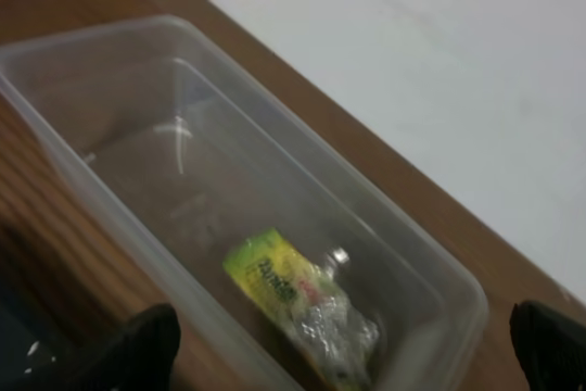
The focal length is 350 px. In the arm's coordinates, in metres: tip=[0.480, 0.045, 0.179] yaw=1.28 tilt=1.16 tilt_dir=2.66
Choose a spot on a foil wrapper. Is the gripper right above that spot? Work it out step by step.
Foil wrapper: at (290, 293)
Where the gripper would land: below the picture
Error right in the picture ≈ 0.023 m
Error up in the picture ≈ 0.074 m
Picture right, in the arm's axes = (cos(yaw), sin(yaw)) = (cos(1.28), sin(1.28)) = (0.287, 0.958)
Picture up, in the arm's axes = (-sin(yaw), cos(yaw)) = (-0.958, 0.287)
Move = error right × picture right + error up × picture up = 0.023 × (0.287, 0.958) + 0.074 × (-0.958, 0.287) = (-0.064, 0.043) m
Target = tip + move = (0.480, 0.045) + (-0.064, 0.043) = (0.416, 0.088) m
Distance to move = √((-0.064)² + 0.043²) = 0.077 m
Lined up (within 0.02 m)? 0.077 ≥ 0.02, so no
